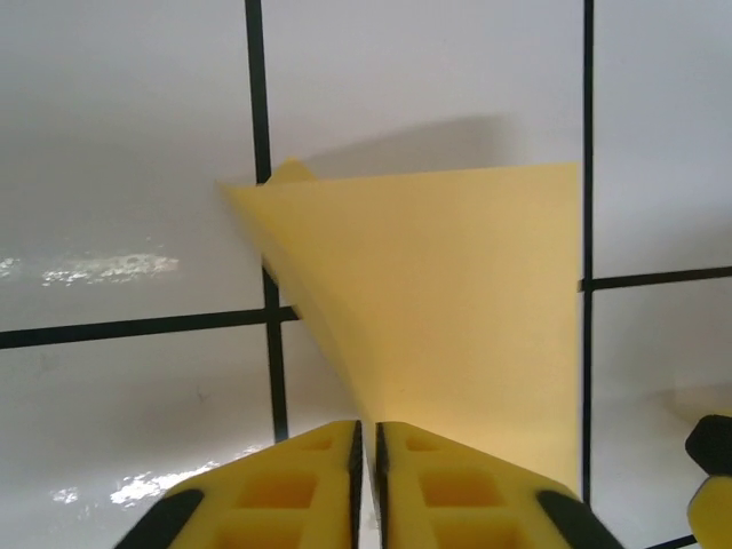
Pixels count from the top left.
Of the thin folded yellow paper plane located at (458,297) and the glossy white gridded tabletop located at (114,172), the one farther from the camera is the thin folded yellow paper plane.
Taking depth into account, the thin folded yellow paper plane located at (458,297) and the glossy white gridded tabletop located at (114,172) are 94 millimetres apart.
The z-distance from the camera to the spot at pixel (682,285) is 157 millimetres.
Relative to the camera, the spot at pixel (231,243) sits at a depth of 113 millimetres.
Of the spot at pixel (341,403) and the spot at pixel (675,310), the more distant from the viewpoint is the spot at pixel (675,310).
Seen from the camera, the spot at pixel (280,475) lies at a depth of 71 millimetres.
